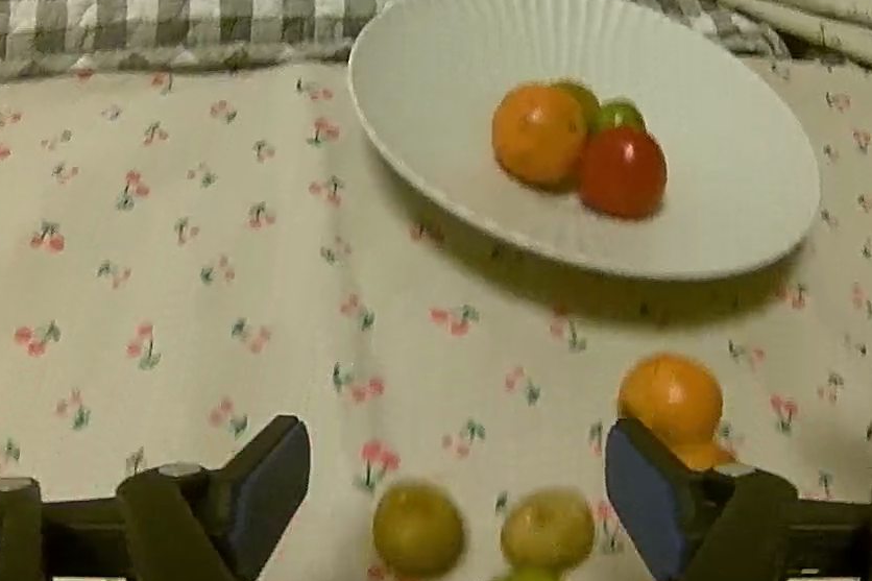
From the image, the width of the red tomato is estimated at 3.6 cm.
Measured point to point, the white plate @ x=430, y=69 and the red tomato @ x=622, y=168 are 10.3 cm apart.
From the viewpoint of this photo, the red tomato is 30.4 cm away.
